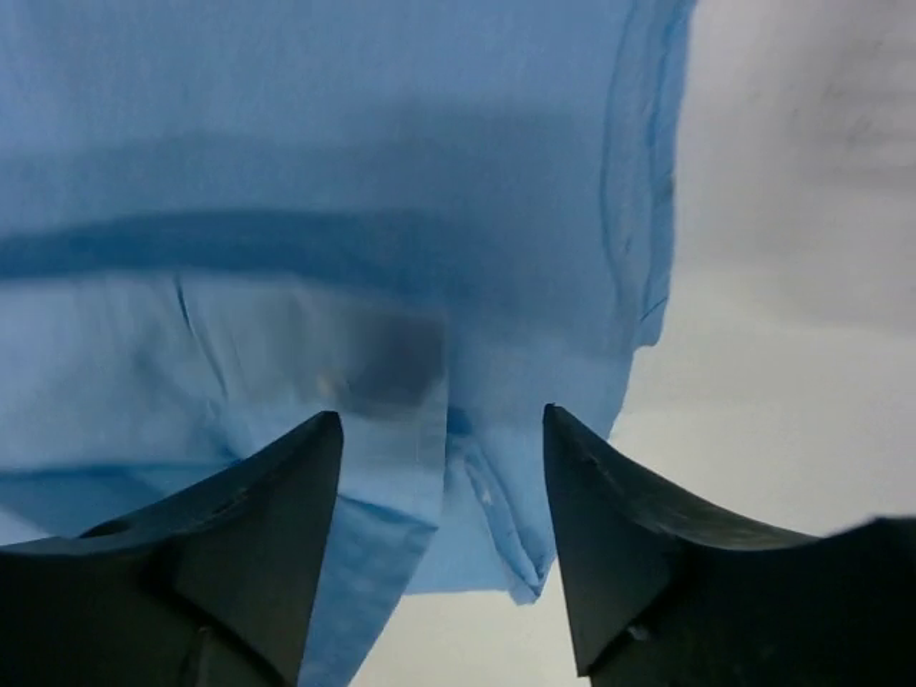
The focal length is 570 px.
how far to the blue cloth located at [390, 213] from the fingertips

approx. 0.061 m

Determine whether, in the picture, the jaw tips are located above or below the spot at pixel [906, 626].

above

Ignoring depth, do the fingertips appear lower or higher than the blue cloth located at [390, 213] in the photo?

lower

